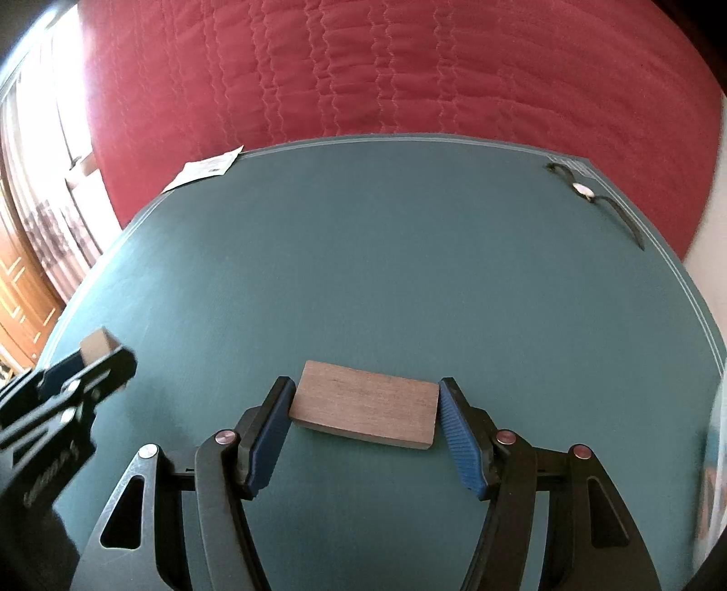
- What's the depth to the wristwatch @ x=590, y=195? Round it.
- 23 cm
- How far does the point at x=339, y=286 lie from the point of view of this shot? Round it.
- 18 cm
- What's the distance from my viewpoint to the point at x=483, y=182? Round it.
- 26 cm
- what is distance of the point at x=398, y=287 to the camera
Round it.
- 17 cm
